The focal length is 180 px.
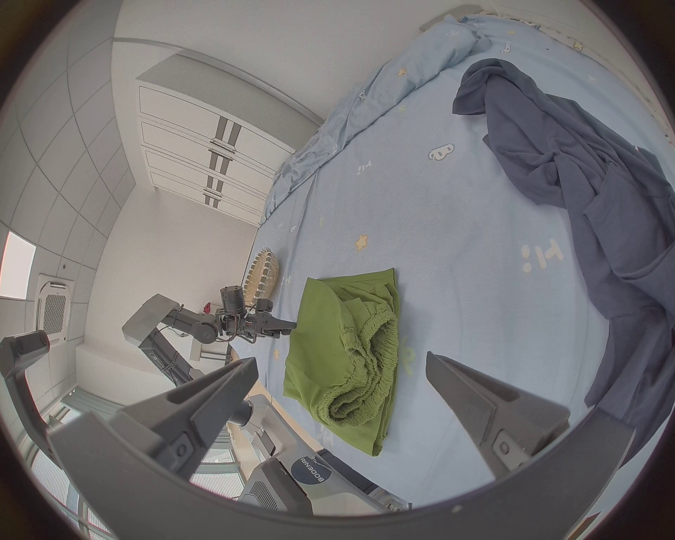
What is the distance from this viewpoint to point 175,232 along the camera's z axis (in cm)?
220.5

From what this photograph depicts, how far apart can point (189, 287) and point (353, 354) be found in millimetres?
3614

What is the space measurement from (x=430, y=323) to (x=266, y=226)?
49.51 inches

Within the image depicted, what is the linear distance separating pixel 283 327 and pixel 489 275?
39.1 cm

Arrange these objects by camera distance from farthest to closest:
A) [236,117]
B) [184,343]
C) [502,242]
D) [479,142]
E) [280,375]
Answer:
[184,343], [236,117], [280,375], [479,142], [502,242]

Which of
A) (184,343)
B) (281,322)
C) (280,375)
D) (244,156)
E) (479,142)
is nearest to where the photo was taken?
(479,142)

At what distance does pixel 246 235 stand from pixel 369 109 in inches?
104.59

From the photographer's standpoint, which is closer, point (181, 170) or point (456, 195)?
point (456, 195)

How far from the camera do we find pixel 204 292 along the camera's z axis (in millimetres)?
2854

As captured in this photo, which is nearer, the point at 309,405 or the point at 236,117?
the point at 309,405

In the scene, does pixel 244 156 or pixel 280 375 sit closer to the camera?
pixel 280 375

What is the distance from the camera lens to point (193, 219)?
2.324m

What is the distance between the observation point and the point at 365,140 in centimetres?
51.3

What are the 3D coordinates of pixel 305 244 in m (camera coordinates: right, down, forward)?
(-0.102, -0.088, 0.591)

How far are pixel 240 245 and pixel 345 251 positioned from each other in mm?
2780

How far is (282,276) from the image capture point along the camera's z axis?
2.168ft

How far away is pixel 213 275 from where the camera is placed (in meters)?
2.740

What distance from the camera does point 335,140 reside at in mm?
625

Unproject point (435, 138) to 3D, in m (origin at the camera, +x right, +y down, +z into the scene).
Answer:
(0.200, -0.266, 0.289)

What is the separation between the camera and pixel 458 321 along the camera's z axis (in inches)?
7.52

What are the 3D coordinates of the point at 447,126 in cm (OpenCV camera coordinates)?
(22.2, -29.0, 27.1)

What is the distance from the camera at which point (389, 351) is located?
222 mm

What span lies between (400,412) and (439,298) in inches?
6.45
